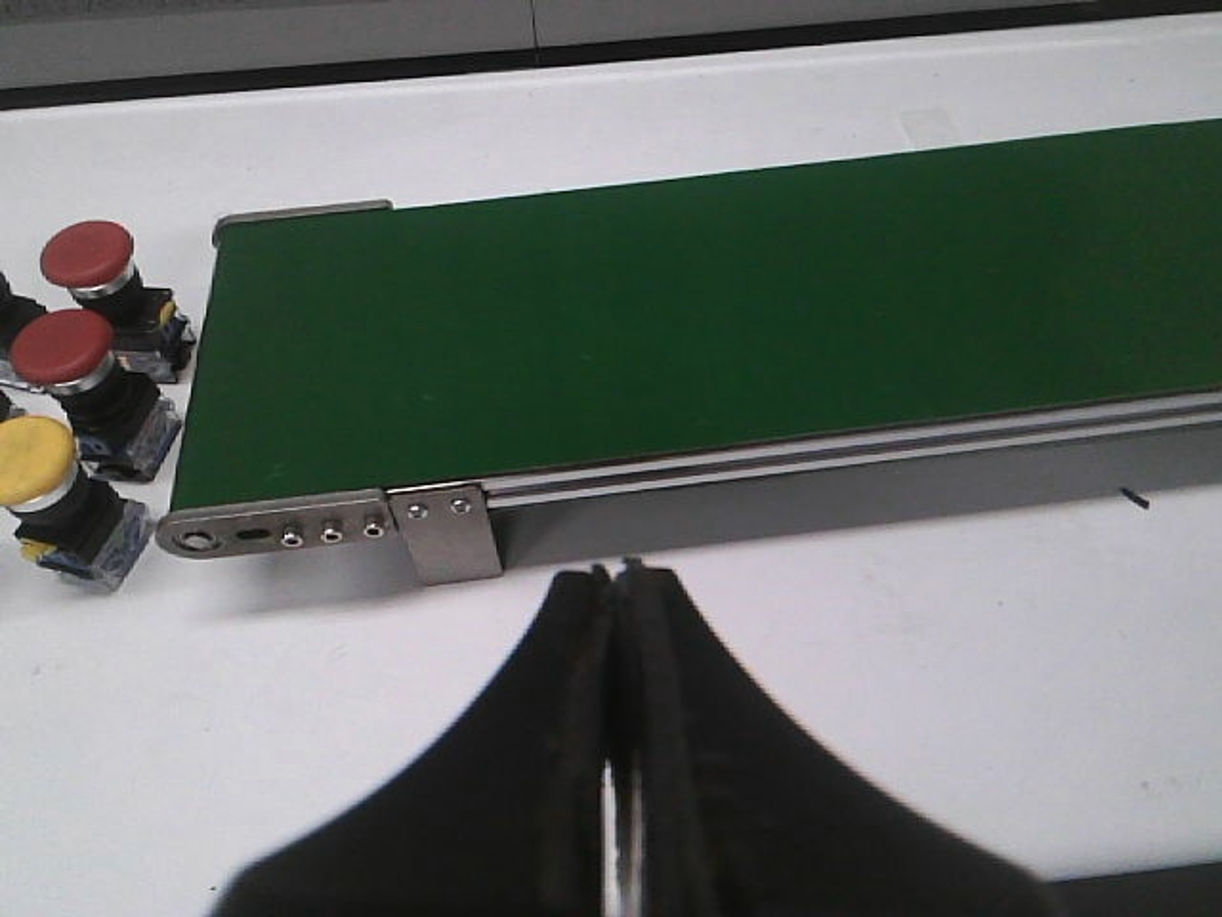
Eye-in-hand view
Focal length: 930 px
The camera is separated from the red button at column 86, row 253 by 40cm.
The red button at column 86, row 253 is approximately 4cm in width.
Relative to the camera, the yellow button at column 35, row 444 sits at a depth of 34cm.
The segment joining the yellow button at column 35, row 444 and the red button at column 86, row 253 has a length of 10cm.
